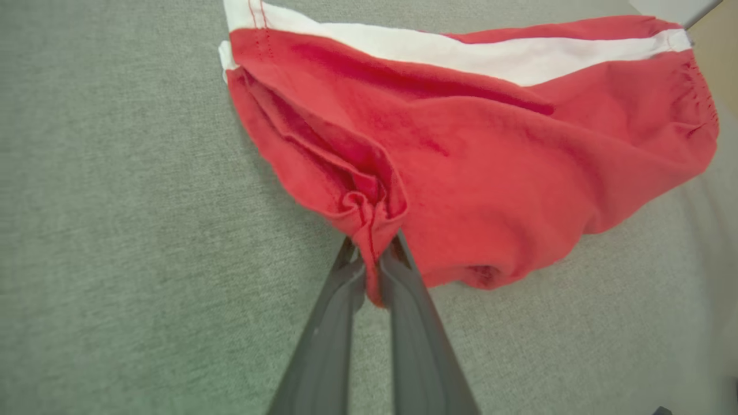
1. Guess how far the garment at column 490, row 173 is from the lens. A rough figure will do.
approx. 14 centimeters
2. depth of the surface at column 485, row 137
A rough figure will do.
approx. 15 centimeters
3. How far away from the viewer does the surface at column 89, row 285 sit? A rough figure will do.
approx. 10 centimeters
